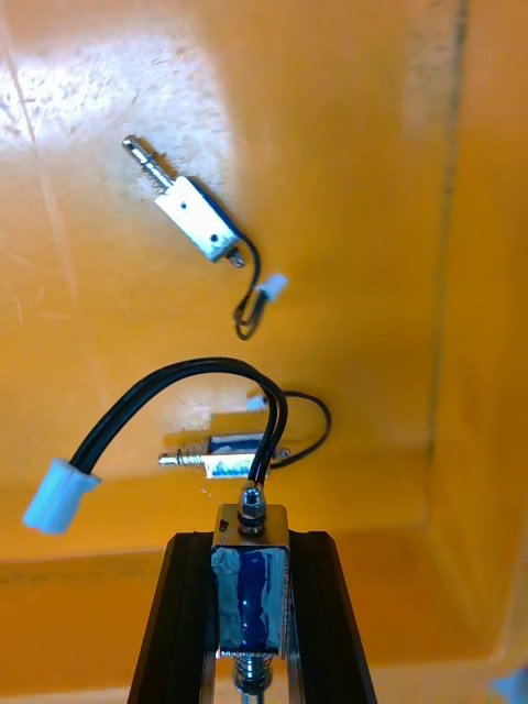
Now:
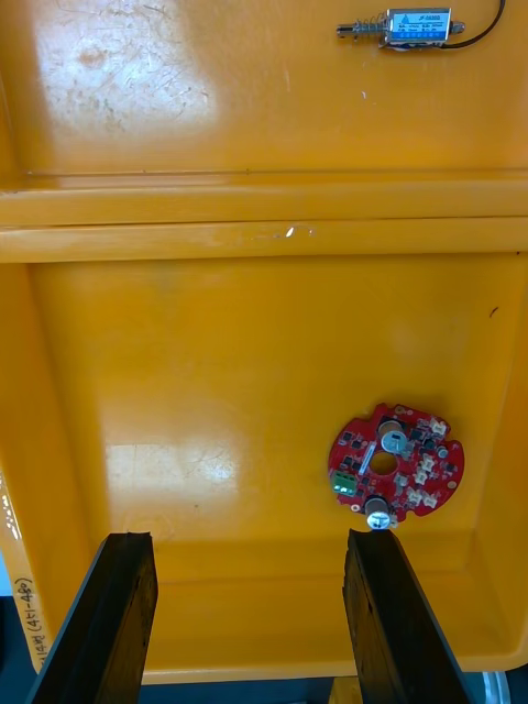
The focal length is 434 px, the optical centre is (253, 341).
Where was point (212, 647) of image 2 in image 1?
out of view
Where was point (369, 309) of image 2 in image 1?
hidden
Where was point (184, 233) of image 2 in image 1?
out of view
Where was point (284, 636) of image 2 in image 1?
out of view
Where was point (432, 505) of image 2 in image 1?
out of view
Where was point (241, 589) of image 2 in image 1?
out of view
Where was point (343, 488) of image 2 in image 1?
out of view
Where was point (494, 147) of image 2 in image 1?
[349, 518]
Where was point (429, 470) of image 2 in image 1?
out of view
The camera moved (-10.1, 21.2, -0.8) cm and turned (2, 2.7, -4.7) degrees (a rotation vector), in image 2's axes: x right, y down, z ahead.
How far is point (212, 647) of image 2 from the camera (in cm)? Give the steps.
Same point in image 1: out of view, so can't triangulate
Depth ≈ 30.3 cm
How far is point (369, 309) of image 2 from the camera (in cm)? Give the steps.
Same point in image 1: hidden, so can't triangulate
Depth ≈ 26.6 cm
